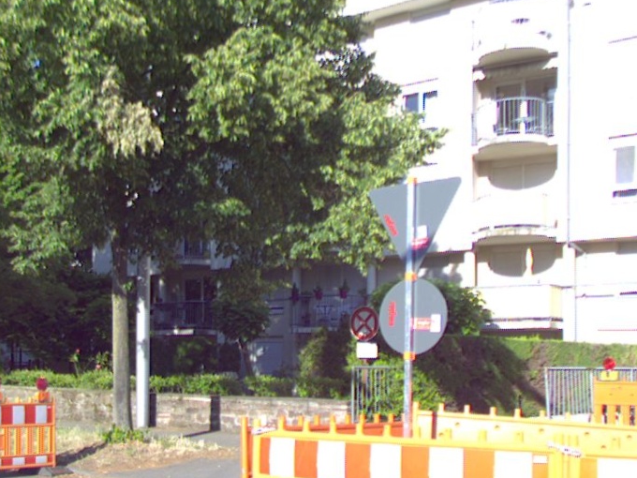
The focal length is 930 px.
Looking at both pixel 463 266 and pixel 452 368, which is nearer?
pixel 452 368

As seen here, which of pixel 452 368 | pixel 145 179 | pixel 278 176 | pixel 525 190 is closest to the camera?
pixel 145 179

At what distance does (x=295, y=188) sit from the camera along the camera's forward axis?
1329 cm

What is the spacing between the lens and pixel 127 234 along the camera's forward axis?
14.8 meters

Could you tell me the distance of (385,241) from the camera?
42.2 ft

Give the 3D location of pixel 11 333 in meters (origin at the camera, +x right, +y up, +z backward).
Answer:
(-12.10, -3.51, -35.55)

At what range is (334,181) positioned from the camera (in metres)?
13.2

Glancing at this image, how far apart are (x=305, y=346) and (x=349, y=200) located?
69.1 feet

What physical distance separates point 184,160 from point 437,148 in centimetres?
412

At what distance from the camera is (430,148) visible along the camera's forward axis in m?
12.7

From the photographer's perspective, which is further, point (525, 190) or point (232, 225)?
point (525, 190)

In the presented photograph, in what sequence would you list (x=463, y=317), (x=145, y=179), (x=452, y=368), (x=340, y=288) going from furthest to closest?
(x=340, y=288), (x=463, y=317), (x=452, y=368), (x=145, y=179)

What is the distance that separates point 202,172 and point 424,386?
20.0 feet

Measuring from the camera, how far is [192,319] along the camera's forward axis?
38.1 m

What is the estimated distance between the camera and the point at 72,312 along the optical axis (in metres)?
35.7

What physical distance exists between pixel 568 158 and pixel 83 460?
62.4 feet

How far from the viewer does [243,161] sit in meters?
14.5

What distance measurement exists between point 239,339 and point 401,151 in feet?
58.8

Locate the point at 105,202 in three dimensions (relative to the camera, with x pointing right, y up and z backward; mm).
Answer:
(-3592, 610, -15559)

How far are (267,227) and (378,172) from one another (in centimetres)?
242

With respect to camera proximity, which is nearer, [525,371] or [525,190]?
[525,371]

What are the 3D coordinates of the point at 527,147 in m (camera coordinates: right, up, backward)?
(5.92, 2.49, -28.72)

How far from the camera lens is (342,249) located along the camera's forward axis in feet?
45.5
